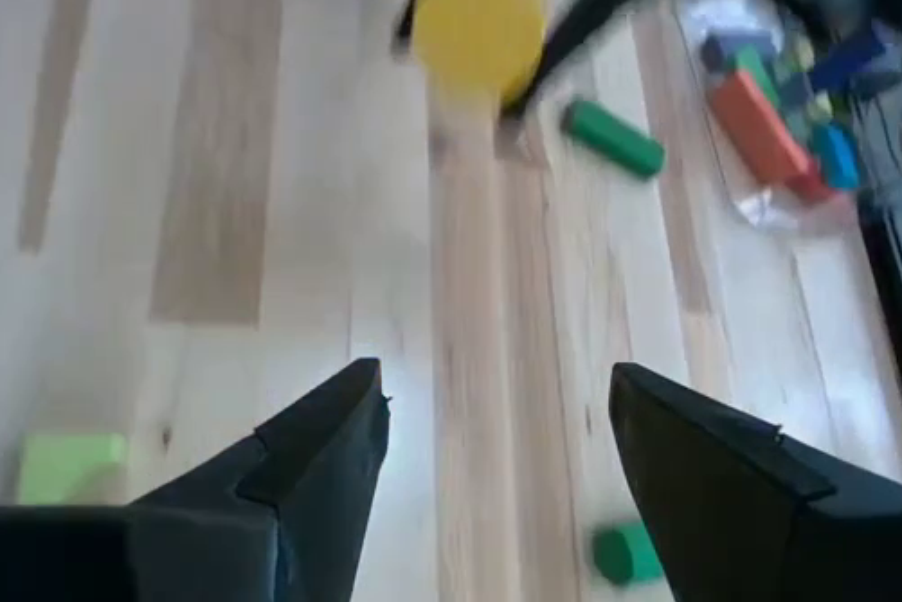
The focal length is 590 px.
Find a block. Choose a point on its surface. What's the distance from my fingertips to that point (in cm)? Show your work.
Where the fingertips would meet: at (505, 383), depth ≈ 10.9 cm
Block: at (776, 161), depth ≈ 44.1 cm
Forward = object depth − fingertip depth = 44.1 − 10.9 = 33.2 cm
Right of the fingertips ≈ 23.8 cm
Down from the fingertips ≈ -11.2 cm
Total distance = √(forward² + right² + down²) = √(33.2² + 23.8² + (-11.2)²) = 42.4 cm
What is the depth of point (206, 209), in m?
0.274
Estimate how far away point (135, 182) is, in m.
0.265
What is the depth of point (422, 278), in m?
0.311
